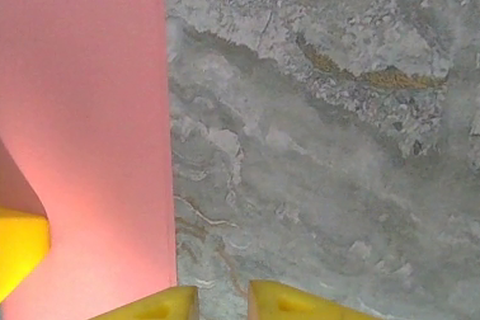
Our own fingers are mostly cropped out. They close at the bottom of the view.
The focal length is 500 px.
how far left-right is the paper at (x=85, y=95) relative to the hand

Left: 5.3 cm

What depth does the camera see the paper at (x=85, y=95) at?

Roughly 19.4 cm

